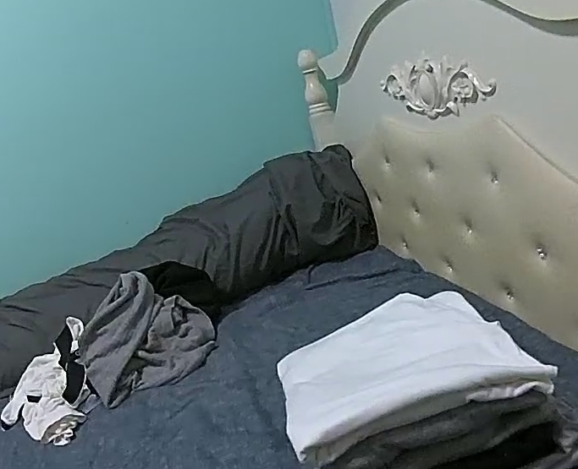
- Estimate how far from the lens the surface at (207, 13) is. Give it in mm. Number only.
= 1387
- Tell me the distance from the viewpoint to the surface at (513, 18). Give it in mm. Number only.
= 576
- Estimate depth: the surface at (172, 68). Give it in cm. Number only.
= 139.4
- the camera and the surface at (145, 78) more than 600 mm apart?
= Yes
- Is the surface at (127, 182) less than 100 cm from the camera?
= No
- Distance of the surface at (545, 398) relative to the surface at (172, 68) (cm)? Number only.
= 129.9
